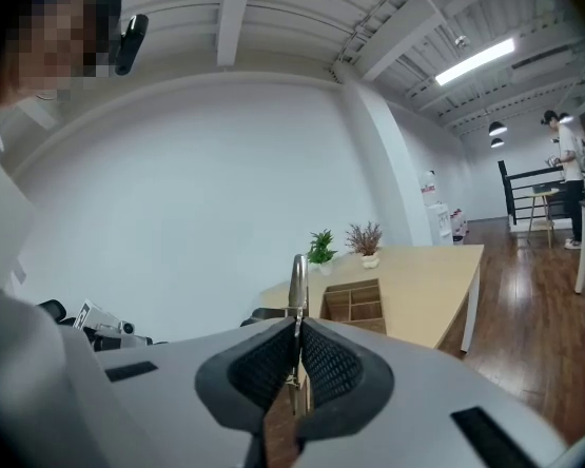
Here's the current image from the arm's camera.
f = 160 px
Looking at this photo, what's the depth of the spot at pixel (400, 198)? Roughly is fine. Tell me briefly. About 137 cm.
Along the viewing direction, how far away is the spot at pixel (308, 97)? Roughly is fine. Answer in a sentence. It's 138 cm away.
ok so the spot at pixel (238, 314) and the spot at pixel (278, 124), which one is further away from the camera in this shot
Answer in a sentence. The spot at pixel (278, 124), it's more distant.
